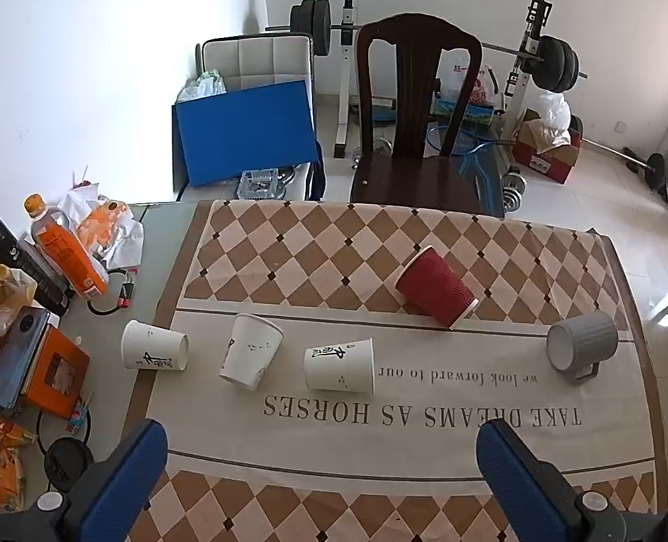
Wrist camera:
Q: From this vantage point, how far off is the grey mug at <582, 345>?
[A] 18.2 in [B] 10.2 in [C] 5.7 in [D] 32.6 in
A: [A]
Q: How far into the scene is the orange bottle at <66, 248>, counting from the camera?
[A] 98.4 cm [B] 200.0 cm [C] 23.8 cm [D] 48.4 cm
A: [D]
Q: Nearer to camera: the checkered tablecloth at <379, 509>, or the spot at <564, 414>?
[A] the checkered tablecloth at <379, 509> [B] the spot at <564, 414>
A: [A]
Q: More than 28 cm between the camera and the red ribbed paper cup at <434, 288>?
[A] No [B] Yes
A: [B]
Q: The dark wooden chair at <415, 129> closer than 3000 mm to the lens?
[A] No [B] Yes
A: [B]
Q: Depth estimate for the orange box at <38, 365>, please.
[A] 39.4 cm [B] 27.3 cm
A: [A]
